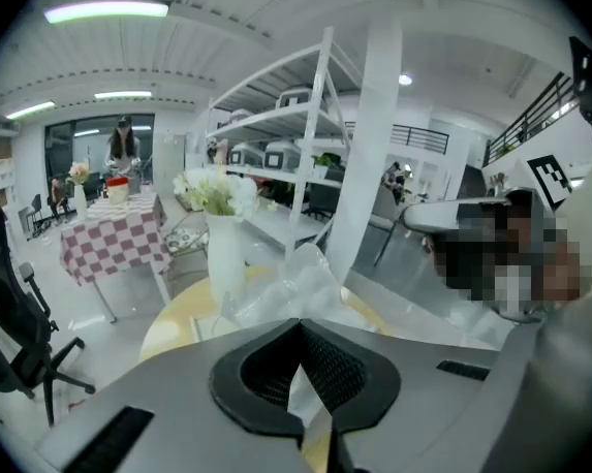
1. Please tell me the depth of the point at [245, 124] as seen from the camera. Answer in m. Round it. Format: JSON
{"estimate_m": 1.2}
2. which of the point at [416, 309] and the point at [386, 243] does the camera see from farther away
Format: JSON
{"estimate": "point at [386, 243]"}
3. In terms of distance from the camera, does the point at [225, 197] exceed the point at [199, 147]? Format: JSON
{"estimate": false}
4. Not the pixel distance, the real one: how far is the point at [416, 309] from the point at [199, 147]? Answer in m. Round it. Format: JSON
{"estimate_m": 5.9}
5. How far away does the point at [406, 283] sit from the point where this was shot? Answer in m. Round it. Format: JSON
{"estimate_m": 1.4}
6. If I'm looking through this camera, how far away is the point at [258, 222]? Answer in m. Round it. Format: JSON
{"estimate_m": 1.3}
